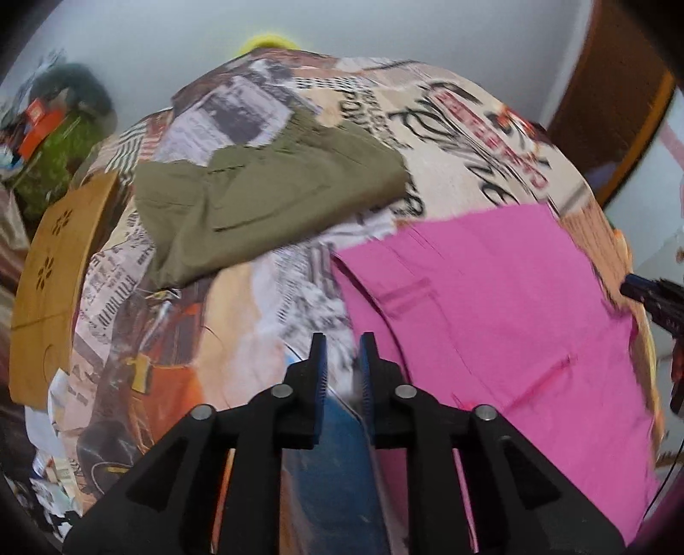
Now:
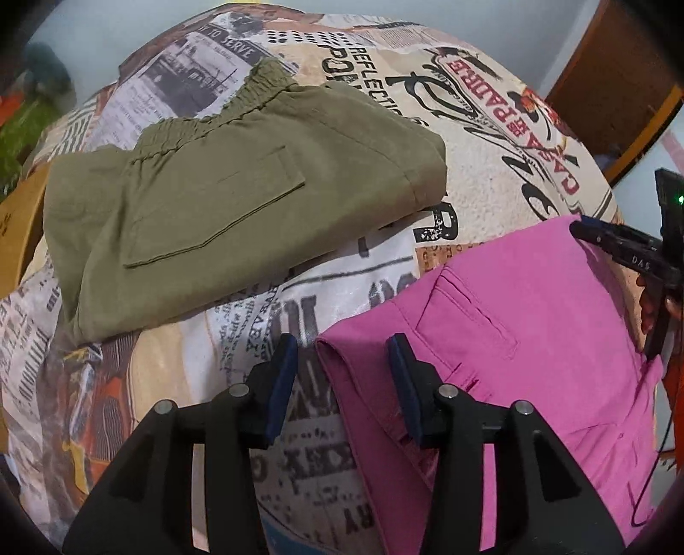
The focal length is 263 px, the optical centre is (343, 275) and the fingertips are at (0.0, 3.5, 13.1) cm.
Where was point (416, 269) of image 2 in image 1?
[394, 231]
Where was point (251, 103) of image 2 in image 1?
[292, 138]
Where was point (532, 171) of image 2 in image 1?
[494, 173]
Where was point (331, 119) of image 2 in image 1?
[343, 149]
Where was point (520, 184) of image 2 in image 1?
[479, 183]
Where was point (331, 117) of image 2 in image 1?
[343, 147]
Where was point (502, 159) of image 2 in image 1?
[465, 166]
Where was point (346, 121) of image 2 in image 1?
[352, 151]
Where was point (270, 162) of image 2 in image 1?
[306, 174]
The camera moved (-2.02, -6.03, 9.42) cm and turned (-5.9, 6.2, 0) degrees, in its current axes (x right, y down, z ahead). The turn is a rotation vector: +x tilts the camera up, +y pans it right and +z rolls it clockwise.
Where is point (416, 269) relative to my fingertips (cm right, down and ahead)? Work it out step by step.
Match in image 1: (394, 231)
Lens distortion: small
Corrected for the turn = (394, 231) rotated by (5.9, -6.2, 0) degrees = (366, 203)
Disparity in y = 203 − 269 = -66 px
Pixels from centre = 203 − 275 = -72 px
Depth = (focal length × move down − pixels from centre × move ahead) / disparity = (263 × (-6.03) − (-72) × 9.42) / (-66) = (-1585.89 − (-678.24)) / (-66) = -907.65 / (-66) = 13.8 cm
Right of the camera = (x − centre x) × depth / focal length = (416 − 343) × 13.8 / 263 = 3.8 cm
Down from the camera = (y − centre y) × depth / focal length = (269 − 275) × 13.8 / 263 = -0.3 cm
Offset = (right, down, depth) − fingertips = (3.8, -0.3, 13.8) − (0.0, 3.5, 13.1) = (3.8, -3.8, 0.7) cm
Would the fingertips close on that exact spot? no
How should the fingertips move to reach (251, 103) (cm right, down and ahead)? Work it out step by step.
Match in image 1: (292, 138)
Lens distortion: too large to triangulate
Depth ≈ 16.8 cm
Right of the camera ≈ -7.4 cm
Down from the camera ≈ -13.7 cm
Offset = (right, down, depth) − fingertips = (-7.4, -13.7, 16.8) − (0.0, 3.5, 13.1) = (-7.4, -17.2, 3.7) cm
Would the fingertips close on that exact spot? no
